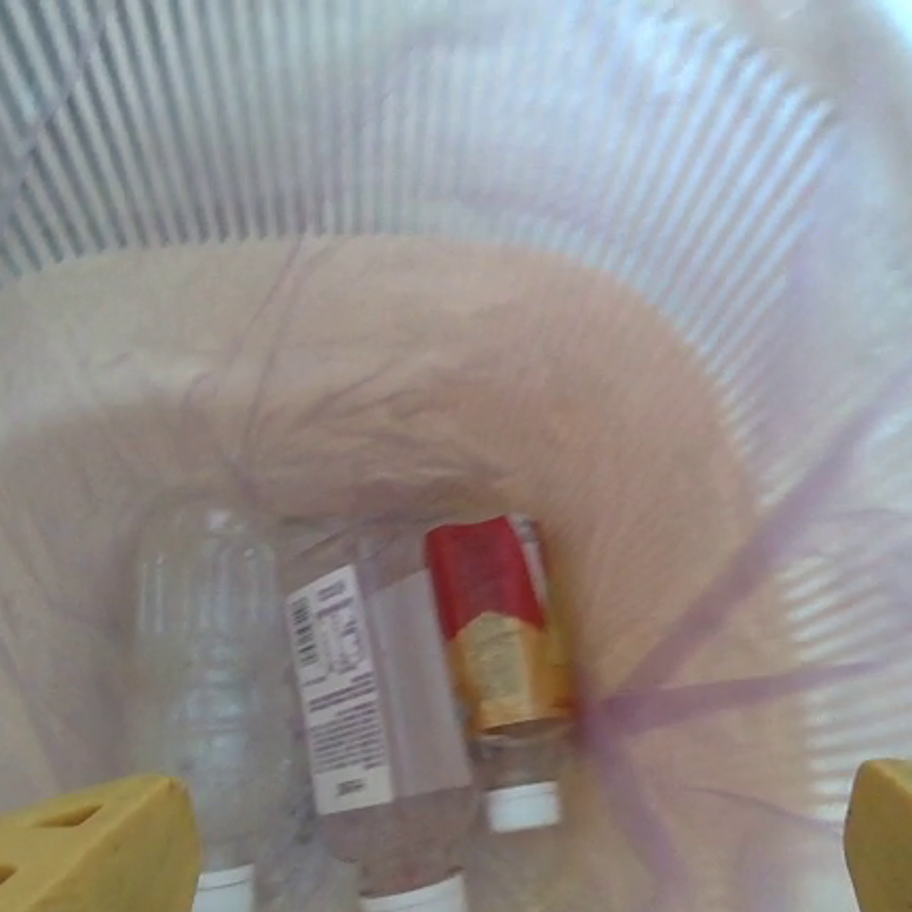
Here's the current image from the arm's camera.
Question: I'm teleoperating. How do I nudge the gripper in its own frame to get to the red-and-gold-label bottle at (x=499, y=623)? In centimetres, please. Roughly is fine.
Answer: left by 1, down by 13, forward by 22

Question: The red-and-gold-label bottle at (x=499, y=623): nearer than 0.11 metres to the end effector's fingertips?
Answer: no

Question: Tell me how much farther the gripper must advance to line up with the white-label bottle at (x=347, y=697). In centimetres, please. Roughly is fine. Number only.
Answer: 20

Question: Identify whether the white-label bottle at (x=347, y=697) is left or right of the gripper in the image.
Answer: left

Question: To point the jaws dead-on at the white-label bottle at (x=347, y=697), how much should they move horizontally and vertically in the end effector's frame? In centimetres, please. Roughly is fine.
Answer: left by 7, down by 15

